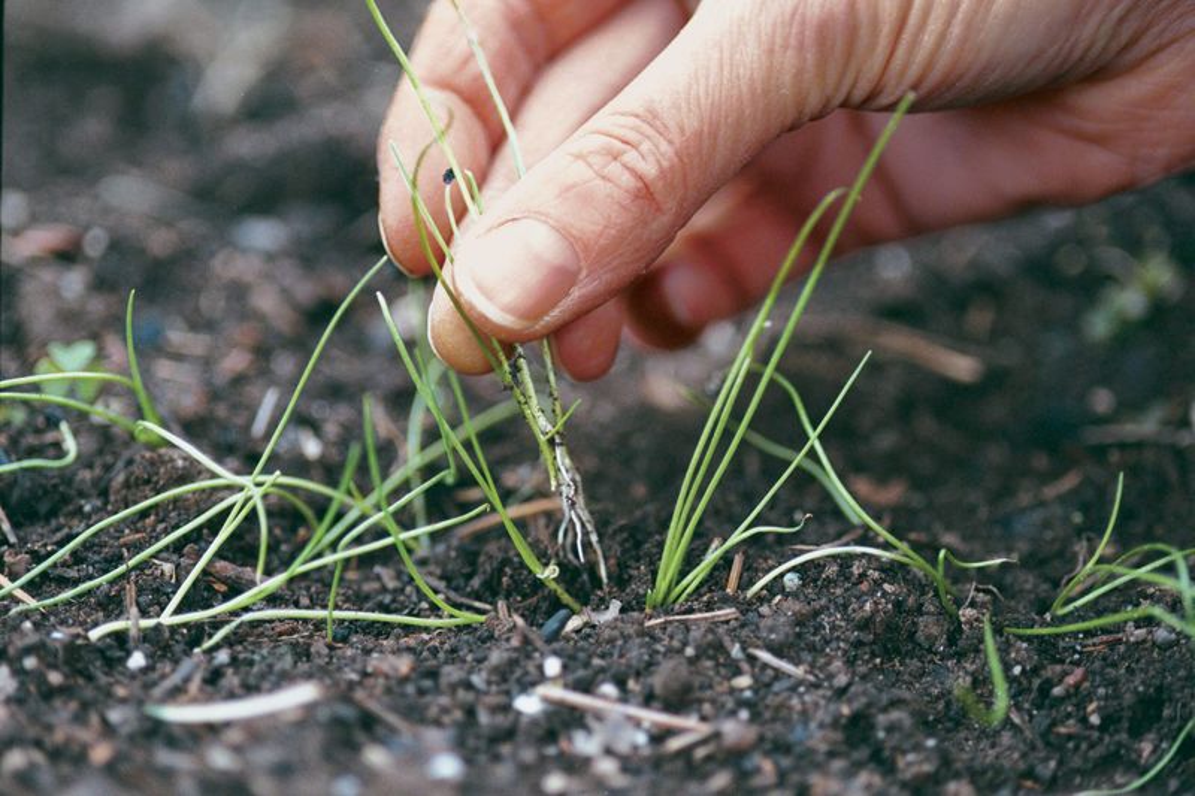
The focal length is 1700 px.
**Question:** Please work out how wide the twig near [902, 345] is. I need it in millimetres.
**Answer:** 5 mm

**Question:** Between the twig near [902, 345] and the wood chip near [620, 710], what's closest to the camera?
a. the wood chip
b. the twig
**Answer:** a

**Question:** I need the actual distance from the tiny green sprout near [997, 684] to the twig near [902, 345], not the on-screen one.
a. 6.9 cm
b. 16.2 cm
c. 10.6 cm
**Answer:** c

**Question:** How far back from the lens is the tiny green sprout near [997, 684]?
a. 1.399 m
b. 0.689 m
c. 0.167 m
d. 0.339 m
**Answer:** c

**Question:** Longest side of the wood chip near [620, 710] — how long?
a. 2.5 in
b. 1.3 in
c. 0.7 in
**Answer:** c

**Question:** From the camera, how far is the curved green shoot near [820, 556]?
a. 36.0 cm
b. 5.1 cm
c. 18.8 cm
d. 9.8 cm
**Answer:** c

